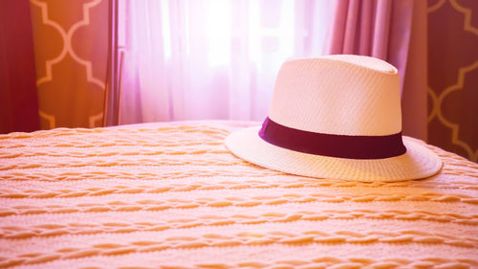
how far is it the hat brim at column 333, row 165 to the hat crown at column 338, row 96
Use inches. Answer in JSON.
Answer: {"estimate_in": 3.5}
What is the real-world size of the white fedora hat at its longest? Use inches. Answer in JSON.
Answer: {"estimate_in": 10.7}
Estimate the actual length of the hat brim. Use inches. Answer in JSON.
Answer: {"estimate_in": 10.9}
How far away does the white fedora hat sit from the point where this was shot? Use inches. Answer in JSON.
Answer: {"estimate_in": 24.0}
